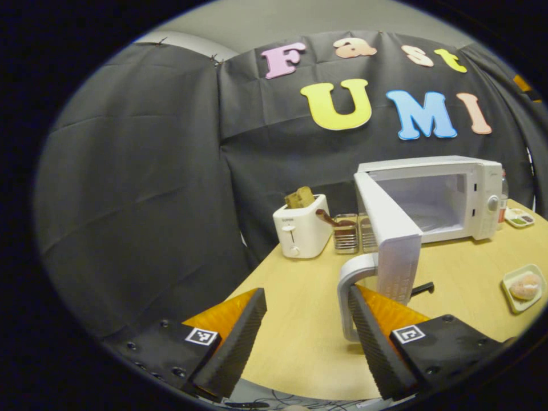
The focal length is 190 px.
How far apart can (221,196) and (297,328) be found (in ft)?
2.421

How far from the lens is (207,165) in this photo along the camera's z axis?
83.0cm

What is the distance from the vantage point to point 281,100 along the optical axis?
0.818m

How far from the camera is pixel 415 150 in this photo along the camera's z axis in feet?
2.125

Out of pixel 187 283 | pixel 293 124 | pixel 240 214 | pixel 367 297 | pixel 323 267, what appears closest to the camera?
pixel 367 297

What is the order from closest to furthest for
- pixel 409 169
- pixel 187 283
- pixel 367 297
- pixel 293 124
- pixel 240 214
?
1. pixel 367 297
2. pixel 409 169
3. pixel 187 283
4. pixel 293 124
5. pixel 240 214

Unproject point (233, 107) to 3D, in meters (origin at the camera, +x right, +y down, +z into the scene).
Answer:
(-0.259, -0.632, 0.888)

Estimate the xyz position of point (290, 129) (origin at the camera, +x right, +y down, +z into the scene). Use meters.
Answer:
(0.069, -0.419, 0.818)

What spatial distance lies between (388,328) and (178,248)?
0.787 metres

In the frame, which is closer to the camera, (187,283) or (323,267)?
(323,267)

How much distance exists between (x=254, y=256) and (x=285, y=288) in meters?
0.648

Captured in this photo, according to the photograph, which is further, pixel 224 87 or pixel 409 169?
pixel 224 87

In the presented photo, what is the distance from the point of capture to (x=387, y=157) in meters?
0.712

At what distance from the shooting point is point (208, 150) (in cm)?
83.4

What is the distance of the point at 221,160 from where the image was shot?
89.8 cm

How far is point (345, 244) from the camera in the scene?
0.523 m

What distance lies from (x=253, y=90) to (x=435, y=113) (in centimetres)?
101.5

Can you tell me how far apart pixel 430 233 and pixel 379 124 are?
0.623 m

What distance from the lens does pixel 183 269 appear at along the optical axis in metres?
0.677

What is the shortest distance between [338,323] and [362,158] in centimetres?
76.2

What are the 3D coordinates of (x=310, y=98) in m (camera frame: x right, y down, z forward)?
(0.157, -0.621, 0.768)

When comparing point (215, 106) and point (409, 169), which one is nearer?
point (409, 169)

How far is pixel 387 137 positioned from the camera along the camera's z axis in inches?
27.10
